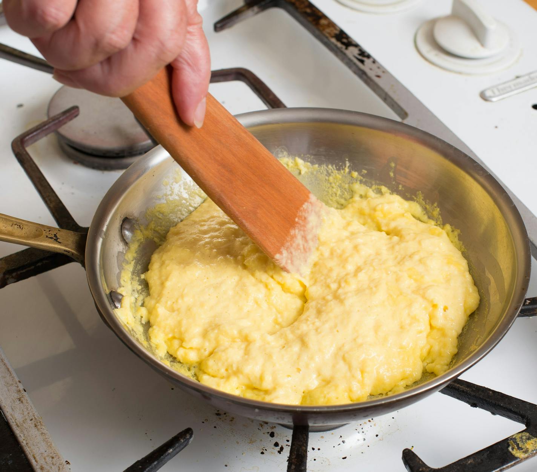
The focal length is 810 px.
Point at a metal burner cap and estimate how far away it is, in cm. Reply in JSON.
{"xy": [99, 125], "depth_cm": 58.3}
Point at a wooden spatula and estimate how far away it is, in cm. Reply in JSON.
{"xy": [234, 172], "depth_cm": 45.6}
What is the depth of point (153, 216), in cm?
52.1
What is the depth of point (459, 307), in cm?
46.8
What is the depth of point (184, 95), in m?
0.410
